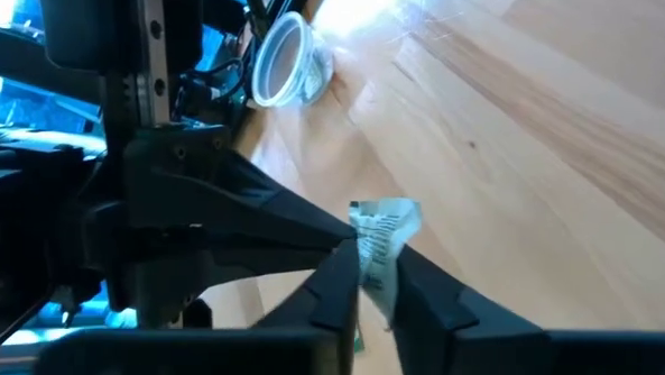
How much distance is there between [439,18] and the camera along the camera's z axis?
0.306 metres

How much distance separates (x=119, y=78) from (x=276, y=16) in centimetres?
41.9

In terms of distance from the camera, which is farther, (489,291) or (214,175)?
(489,291)

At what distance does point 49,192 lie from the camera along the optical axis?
0.138 meters

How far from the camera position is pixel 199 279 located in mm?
145

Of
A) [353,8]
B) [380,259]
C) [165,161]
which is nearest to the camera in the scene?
[380,259]

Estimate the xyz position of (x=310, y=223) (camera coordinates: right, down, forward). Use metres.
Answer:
(-0.008, 0.013, 0.133)

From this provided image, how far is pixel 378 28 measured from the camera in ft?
1.218

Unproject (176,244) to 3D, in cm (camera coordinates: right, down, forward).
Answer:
(-6.3, 2.3, 14.6)

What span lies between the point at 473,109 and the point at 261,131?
14.15 inches

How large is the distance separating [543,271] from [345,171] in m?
0.206

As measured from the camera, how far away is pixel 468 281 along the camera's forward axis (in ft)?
0.777

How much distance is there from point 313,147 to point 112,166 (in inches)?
11.58

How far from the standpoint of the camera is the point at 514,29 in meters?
0.247

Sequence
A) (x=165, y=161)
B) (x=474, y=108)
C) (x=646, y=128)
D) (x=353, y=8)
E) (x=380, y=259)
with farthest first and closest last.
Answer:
(x=353, y=8), (x=474, y=108), (x=646, y=128), (x=165, y=161), (x=380, y=259)

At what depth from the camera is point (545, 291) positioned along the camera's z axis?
0.199m

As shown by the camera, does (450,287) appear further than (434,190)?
No

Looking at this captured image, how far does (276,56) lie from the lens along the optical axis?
1.474 ft

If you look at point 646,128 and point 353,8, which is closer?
point 646,128

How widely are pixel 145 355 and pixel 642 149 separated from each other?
227 millimetres

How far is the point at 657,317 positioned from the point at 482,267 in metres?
0.088

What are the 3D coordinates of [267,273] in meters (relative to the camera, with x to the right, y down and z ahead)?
(-0.025, 0.033, 0.141)

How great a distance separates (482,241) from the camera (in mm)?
234
